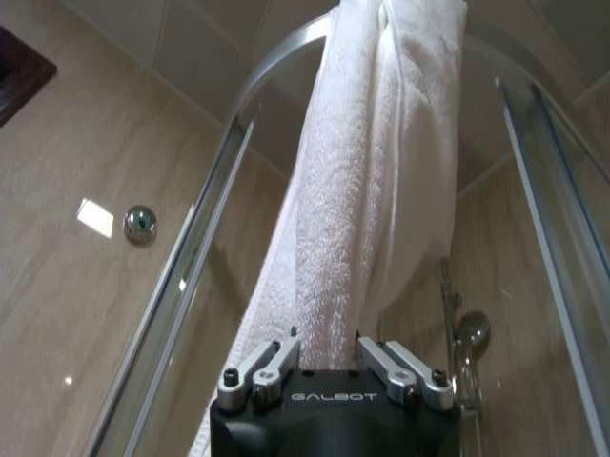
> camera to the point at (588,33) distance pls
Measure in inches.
31.9 inches, roughly.
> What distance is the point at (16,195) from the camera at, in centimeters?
The depth is 78.8 centimeters.
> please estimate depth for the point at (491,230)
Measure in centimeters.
102.1 centimeters.
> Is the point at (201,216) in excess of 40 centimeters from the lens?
yes
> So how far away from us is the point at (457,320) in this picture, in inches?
Roughly 39.7 inches from the viewpoint.
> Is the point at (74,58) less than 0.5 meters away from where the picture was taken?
no
